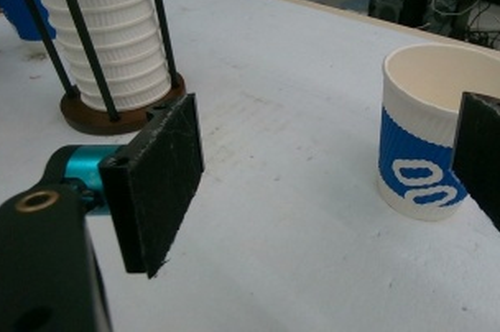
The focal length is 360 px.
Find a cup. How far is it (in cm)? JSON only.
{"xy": [435, 130], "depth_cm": 17.6}
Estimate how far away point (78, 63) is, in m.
0.275
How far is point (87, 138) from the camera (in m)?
0.290
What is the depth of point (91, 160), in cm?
8.1
